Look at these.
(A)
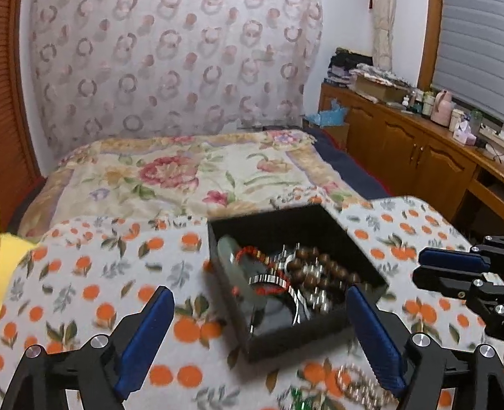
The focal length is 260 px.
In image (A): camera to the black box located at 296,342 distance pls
7.3 inches
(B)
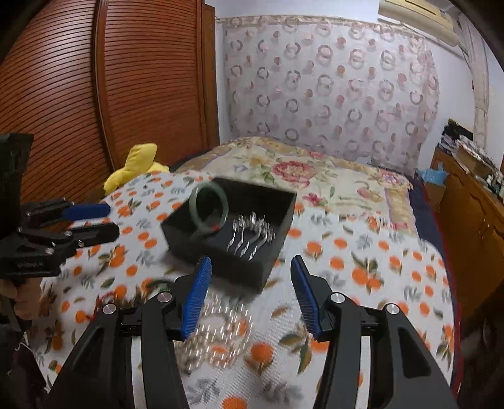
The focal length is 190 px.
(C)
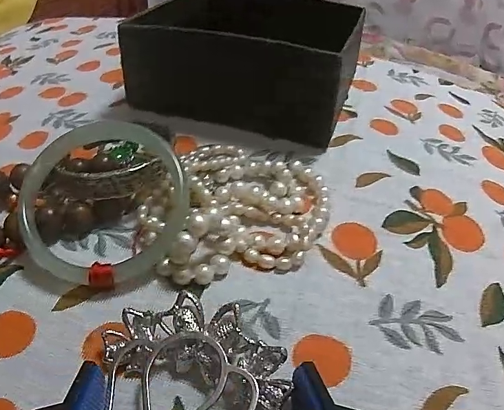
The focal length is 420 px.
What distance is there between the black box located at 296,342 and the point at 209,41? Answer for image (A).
78.8 inches
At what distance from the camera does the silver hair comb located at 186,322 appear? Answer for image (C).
5.5 inches
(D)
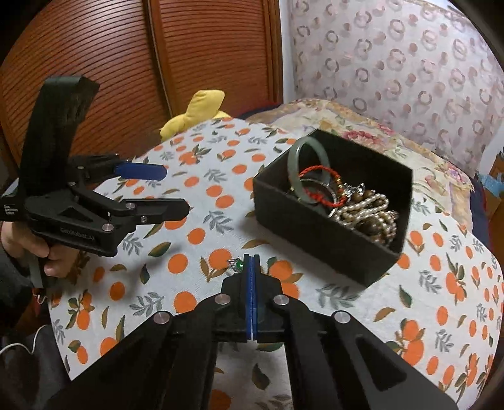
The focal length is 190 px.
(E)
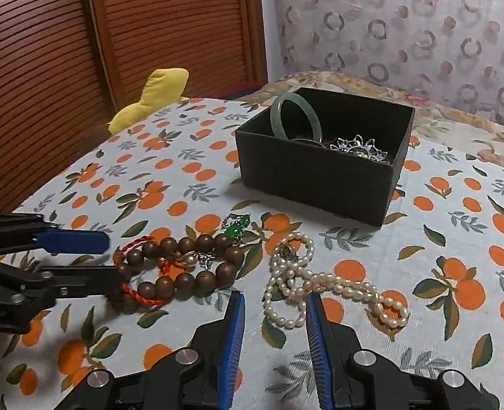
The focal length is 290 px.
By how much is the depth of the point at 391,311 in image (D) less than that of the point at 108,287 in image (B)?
2.8 inches
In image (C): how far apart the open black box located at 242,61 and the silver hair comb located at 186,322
5.5 inches
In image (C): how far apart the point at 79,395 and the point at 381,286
4.7 inches
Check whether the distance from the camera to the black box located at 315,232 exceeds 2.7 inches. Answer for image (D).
Yep
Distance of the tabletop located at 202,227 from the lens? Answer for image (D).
7.8 inches
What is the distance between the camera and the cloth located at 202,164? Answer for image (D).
11.0 inches
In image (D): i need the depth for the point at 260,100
42.7 inches
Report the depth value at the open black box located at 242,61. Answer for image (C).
8.4 inches
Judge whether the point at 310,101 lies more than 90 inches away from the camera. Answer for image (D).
Nope
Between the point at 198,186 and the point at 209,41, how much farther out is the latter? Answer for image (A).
27.4 inches
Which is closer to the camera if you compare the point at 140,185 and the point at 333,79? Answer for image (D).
The point at 140,185
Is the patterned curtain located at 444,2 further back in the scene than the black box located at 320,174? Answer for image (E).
Yep
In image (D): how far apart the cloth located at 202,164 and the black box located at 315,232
8.0 inches
